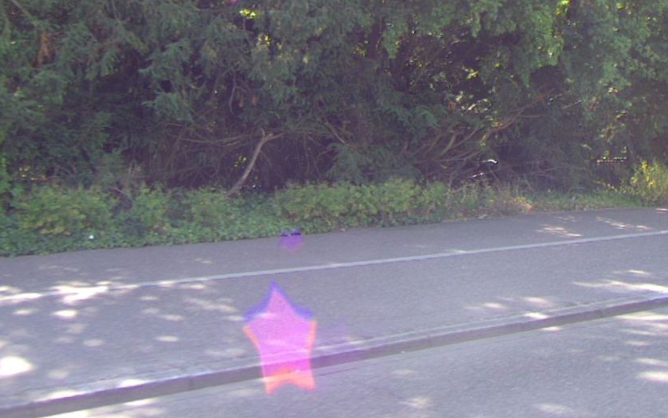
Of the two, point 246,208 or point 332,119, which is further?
point 332,119

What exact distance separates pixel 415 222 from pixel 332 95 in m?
2.77

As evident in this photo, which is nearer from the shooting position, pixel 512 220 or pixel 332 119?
pixel 512 220

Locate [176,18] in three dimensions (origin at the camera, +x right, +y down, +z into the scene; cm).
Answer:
(-215, -249, 1046)

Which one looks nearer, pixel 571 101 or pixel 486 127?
pixel 486 127

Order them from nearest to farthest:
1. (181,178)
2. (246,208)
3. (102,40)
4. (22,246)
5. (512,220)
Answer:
(22,246), (102,40), (246,208), (512,220), (181,178)

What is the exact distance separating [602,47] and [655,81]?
3.93 meters

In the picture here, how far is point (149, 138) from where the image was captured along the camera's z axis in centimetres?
1249

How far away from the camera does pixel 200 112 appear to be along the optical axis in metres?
12.6

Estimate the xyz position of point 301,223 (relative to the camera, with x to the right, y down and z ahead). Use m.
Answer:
(-0.45, 0.17, 10.74)

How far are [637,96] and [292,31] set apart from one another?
9365mm

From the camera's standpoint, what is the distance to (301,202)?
418 inches

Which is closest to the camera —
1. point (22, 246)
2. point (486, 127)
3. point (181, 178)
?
point (22, 246)

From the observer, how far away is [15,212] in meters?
8.91

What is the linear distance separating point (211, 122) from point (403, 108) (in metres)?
3.30

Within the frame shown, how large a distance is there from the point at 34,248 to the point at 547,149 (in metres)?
10.8

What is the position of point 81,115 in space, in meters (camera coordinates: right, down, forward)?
(-3.74, -1.31, 11.34)

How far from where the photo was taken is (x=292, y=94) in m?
13.2

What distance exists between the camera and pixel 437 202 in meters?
12.7

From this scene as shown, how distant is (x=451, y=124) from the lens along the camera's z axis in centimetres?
1543

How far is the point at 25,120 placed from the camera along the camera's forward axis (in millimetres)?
10028

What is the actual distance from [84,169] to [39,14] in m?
2.15

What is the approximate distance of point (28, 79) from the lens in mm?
11106
